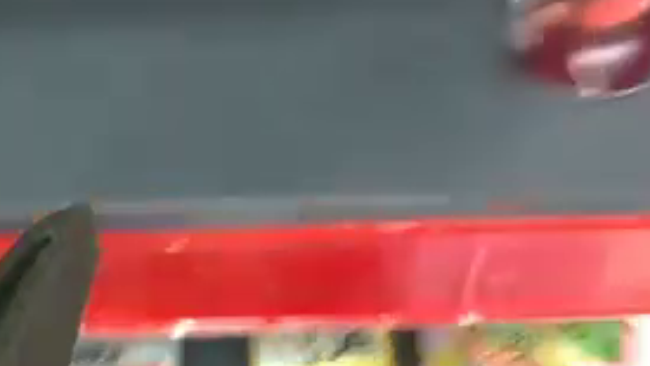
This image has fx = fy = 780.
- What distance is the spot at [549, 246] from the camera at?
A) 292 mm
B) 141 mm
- A
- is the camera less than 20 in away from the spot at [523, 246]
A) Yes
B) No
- A
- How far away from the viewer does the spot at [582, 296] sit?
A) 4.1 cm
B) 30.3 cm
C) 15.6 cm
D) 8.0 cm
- B
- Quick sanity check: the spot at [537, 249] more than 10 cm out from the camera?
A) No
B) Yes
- B
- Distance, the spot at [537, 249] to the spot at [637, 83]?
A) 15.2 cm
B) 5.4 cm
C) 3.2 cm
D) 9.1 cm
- D
